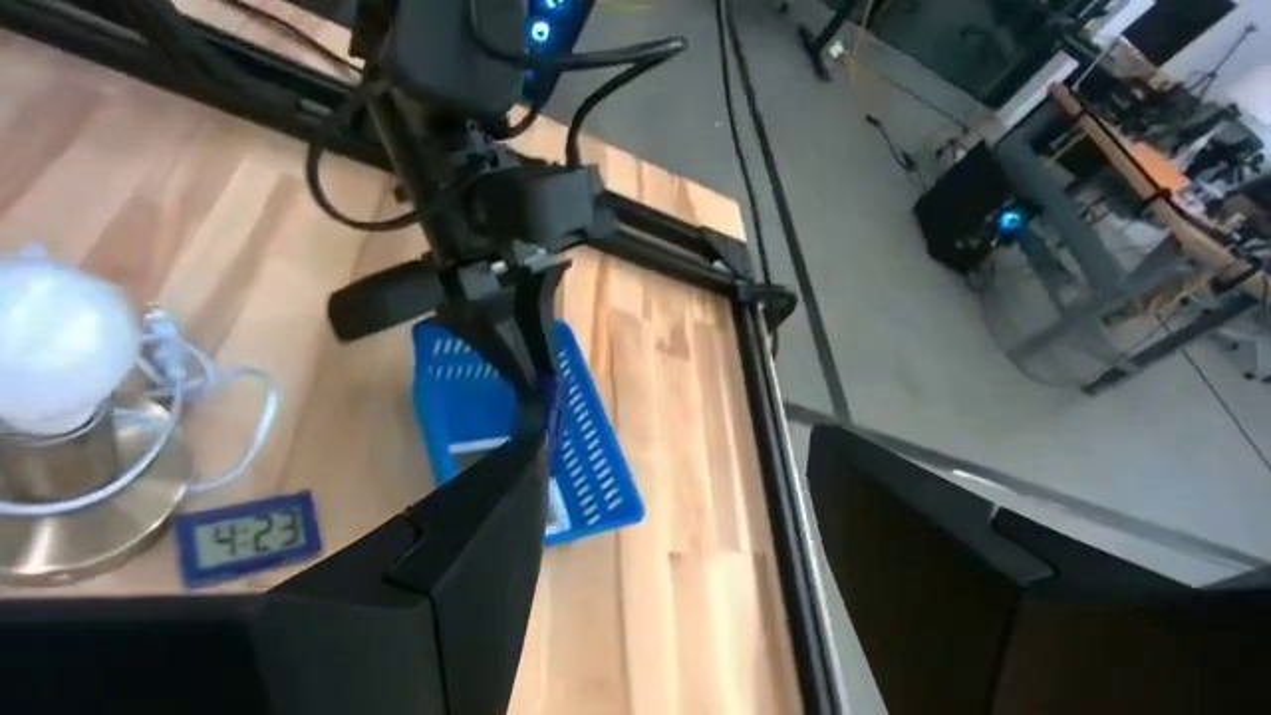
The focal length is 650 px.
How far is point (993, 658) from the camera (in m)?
0.062
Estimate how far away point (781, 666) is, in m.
0.448
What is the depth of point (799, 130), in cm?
345.7
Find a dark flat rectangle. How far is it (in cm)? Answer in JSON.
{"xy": [249, 535], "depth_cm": 32.7}
